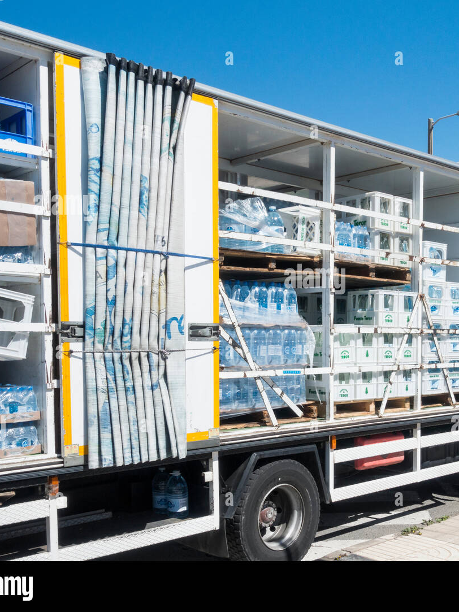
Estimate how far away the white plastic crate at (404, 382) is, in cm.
662.5
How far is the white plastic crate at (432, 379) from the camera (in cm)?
692.6
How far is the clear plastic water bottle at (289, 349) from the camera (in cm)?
566.8
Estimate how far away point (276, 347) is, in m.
5.570
